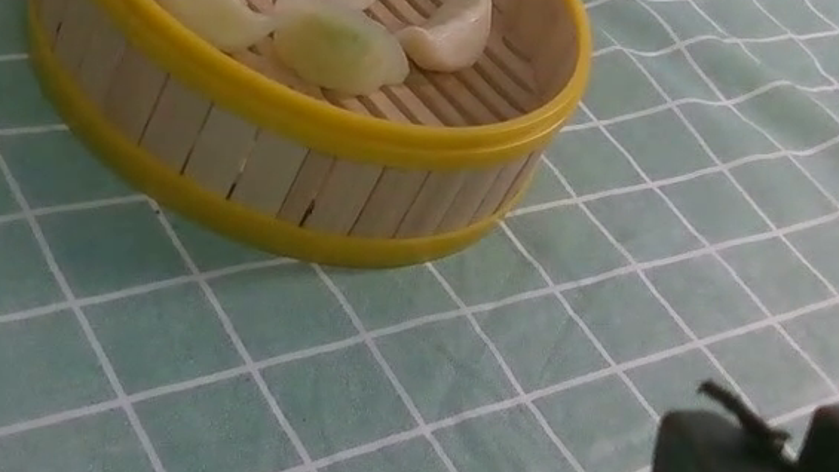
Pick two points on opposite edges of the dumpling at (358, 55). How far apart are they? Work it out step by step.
Real size ≈ 5.8 cm
Edge pixels: (275, 24), (407, 74)
Size in the image = √((407 − 275)² + (74 − 24)²) = 141 px
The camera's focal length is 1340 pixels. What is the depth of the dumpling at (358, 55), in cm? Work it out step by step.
Distance from the camera = focal length × real size ÷ size in the image = 1340 × 5.8 ÷ 141 = 55.1 cm
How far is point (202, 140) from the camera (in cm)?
46.2
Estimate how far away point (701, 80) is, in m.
0.714
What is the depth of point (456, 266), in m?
0.525
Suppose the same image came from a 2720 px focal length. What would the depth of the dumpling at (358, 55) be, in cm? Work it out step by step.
Distance from the camera = focal length × real size ÷ size in the image = 2720 × 5.8 ÷ 141 = 111.9 cm
